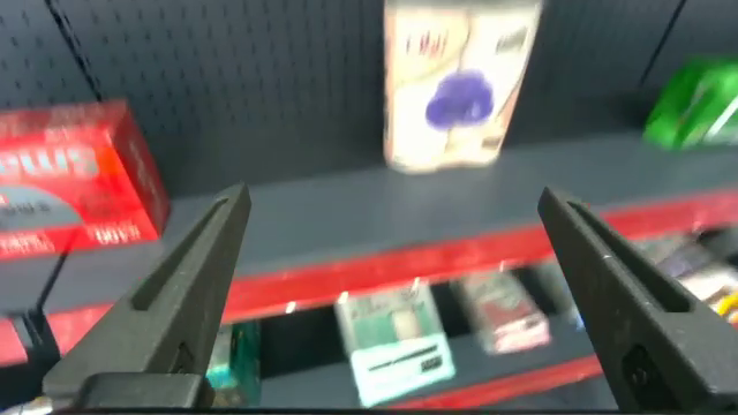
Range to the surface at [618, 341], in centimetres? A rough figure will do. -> ~9 cm.
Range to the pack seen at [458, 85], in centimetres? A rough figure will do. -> ~41 cm.
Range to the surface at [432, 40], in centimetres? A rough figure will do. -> ~37 cm.
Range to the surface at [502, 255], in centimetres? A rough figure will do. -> ~41 cm.
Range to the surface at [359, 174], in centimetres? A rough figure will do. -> ~48 cm.
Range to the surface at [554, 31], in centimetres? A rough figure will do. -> ~60 cm.
